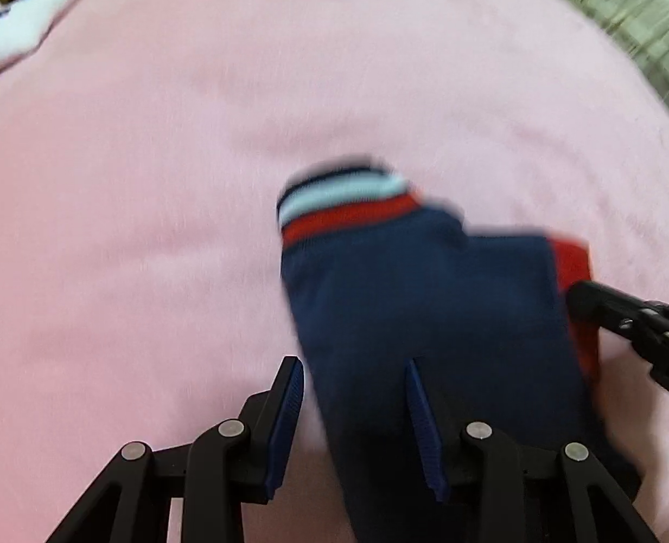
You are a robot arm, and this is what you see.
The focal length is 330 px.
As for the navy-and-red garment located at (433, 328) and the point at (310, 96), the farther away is the point at (310, 96).
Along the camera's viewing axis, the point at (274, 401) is 9.0 centimeters out.
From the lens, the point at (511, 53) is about 25.8 centimeters away.
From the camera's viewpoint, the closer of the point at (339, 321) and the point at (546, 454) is the point at (546, 454).
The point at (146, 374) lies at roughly 13.8 centimeters from the camera.
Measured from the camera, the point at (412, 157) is 18.9 centimeters away.
